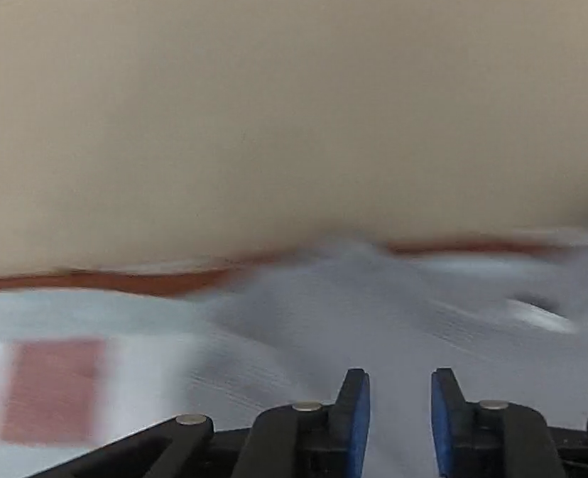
If I'm looking through this camera, how far away is pixel [504, 171]? -> That's 29.6 centimeters.
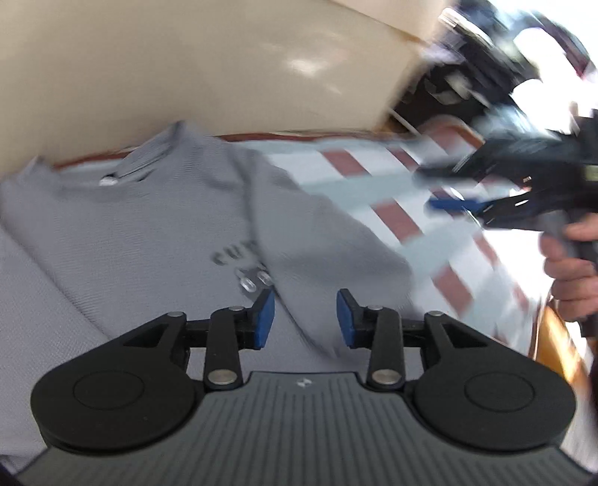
If I'm looking through this camera, how far away is pixel [218, 261]? -> That's 23.2 centimeters.
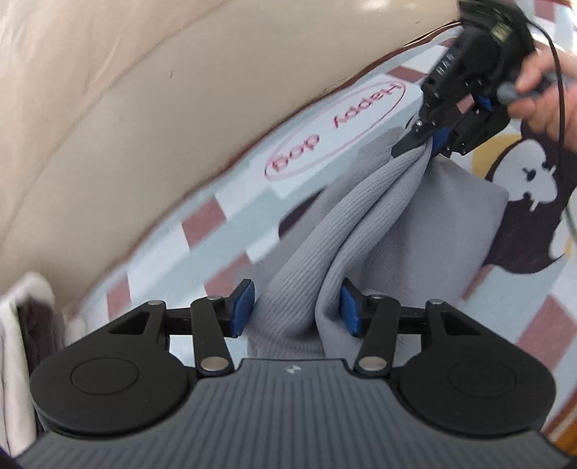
If I'm looking through this camera, how far away is pixel [515, 189]? -> That's 21.5 centimeters.
